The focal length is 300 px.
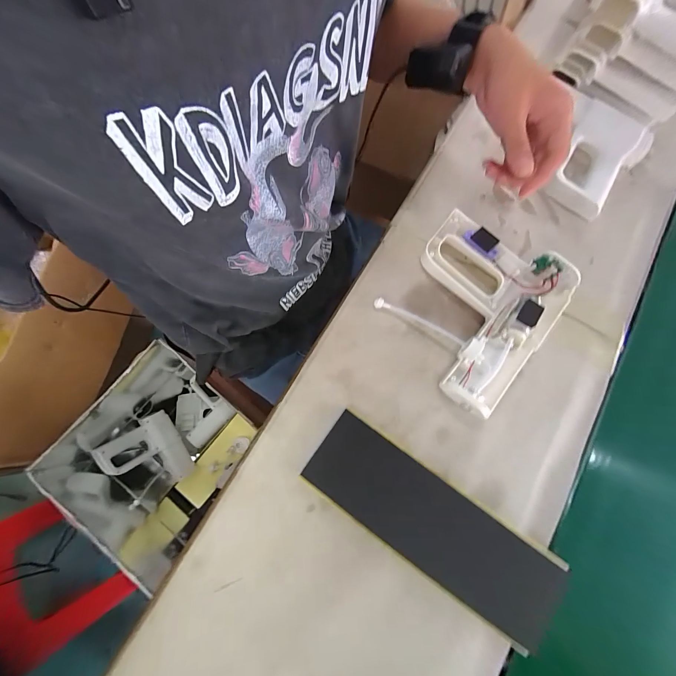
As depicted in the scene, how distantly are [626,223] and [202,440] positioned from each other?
1086mm

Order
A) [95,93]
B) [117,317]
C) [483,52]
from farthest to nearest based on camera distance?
[117,317]
[483,52]
[95,93]

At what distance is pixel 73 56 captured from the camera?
0.395 feet

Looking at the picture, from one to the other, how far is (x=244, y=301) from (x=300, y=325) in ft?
0.463

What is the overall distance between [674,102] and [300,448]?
67.2 centimetres

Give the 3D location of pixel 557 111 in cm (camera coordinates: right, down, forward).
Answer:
(20.5, -21.2, 27.6)

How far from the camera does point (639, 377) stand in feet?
2.574

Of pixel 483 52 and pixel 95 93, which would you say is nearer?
pixel 95 93

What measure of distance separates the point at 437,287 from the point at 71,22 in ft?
1.219

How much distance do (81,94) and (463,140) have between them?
483mm

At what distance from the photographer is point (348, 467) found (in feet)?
1.308

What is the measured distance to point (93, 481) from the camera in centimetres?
72.7

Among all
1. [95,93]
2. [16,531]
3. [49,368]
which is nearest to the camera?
[95,93]

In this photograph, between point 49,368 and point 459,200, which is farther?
point 49,368

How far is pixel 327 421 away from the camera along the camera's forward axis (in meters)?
0.352

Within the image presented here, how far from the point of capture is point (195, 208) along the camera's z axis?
0.667ft

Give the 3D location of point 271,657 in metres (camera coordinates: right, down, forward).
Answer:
(-0.070, 0.334, 0.309)

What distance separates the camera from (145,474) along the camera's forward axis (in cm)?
94.5

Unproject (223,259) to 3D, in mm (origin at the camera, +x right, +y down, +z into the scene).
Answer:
(-100, -69, 260)

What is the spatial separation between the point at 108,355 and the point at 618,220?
44.77 inches

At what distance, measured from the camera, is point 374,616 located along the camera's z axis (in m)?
0.311

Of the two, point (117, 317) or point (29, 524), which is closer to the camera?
point (29, 524)

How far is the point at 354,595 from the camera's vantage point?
31.7 cm
